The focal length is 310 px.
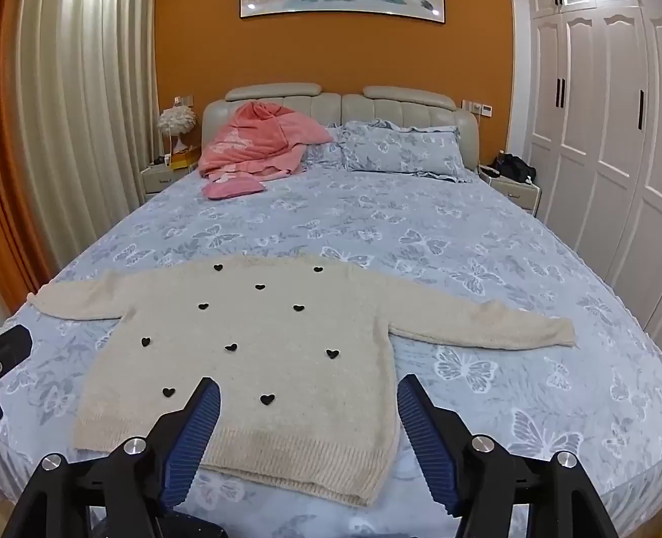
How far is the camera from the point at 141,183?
193.3 centimetres

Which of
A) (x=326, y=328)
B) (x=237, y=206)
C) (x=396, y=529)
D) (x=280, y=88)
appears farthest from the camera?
(x=280, y=88)

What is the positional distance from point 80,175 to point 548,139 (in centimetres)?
299.4

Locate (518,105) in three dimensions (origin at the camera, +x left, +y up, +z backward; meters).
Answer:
(-1.477, 1.320, -1.903)

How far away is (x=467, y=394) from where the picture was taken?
1.349 ft

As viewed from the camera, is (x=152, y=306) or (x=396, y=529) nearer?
(x=396, y=529)

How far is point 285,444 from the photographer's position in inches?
13.12

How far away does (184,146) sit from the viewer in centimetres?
206.6

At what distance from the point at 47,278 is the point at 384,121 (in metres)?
1.988

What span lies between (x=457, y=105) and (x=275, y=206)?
5.742ft

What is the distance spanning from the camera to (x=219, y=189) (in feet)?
3.780

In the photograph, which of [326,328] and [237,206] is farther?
[237,206]

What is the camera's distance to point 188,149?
1989mm

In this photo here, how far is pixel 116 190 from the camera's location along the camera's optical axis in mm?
1646

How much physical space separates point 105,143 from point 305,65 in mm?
1406

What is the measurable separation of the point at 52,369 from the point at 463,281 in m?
0.886

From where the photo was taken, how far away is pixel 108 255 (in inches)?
30.08

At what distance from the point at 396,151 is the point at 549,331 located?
4.116 feet

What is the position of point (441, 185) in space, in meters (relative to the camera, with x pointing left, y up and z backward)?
(-0.539, 0.415, -1.431)

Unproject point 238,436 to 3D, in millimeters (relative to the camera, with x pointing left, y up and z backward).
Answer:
(113, -205, -336)

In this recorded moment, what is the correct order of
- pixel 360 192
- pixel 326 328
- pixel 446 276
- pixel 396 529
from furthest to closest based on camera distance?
1. pixel 360 192
2. pixel 446 276
3. pixel 326 328
4. pixel 396 529

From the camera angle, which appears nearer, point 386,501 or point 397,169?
point 386,501

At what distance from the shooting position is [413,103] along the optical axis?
1.794 m
